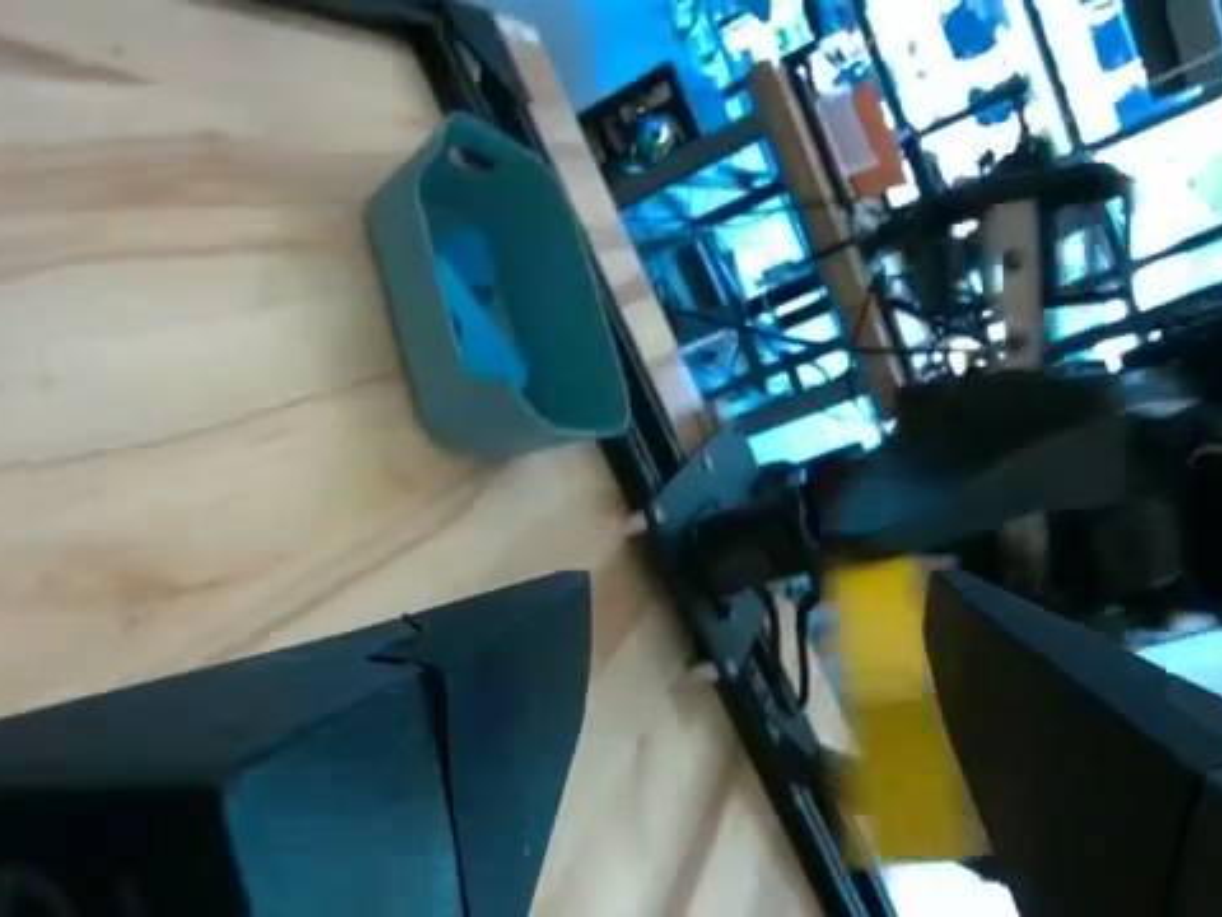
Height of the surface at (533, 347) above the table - 2 cm.
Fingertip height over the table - 21 cm.
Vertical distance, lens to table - 25 cm.
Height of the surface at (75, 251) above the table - 0 cm.
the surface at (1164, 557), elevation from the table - 26 cm.
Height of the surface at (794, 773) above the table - 2 cm.
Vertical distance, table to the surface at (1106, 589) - 25 cm.
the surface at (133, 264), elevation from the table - 0 cm.
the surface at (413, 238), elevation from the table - 3 cm.
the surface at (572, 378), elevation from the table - 3 cm.
